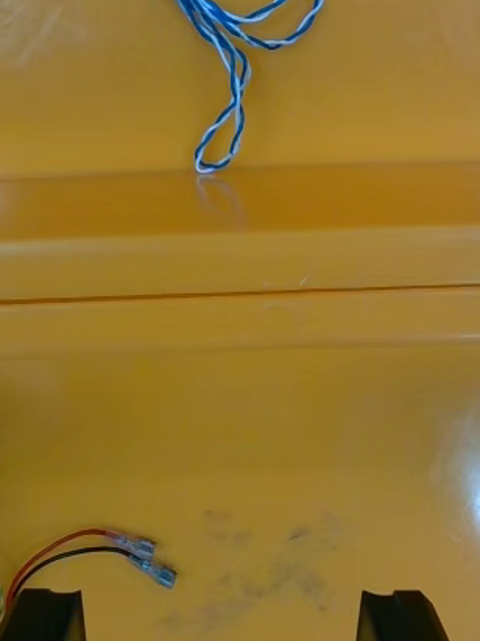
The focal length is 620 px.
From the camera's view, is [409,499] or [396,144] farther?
[409,499]

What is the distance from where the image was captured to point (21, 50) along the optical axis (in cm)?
18.4

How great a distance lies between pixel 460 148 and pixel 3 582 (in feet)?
0.82

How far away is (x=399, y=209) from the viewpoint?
158 mm

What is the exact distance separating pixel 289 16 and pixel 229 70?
2.3cm

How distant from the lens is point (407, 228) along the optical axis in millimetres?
144

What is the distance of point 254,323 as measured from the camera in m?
0.15

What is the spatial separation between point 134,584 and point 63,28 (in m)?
0.22

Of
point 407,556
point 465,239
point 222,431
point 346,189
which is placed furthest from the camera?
point 407,556

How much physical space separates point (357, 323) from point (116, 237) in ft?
0.20

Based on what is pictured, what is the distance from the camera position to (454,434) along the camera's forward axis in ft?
0.79

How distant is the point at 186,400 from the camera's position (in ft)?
0.76

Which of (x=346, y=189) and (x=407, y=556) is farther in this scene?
(x=407, y=556)

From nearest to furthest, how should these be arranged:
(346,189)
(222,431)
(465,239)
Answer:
(465,239) → (346,189) → (222,431)

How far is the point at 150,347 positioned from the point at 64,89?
9.2 centimetres

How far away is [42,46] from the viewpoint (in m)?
0.18

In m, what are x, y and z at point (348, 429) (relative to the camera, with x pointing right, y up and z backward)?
(0.041, -0.042, -0.238)

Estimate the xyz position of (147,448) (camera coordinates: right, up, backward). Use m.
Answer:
(-0.036, -0.050, -0.239)

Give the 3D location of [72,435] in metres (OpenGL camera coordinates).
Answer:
(-0.065, -0.045, -0.237)

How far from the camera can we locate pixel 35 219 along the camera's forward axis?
161mm

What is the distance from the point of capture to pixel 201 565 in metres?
0.26

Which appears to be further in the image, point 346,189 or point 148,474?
point 148,474

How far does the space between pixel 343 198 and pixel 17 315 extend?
0.09 metres
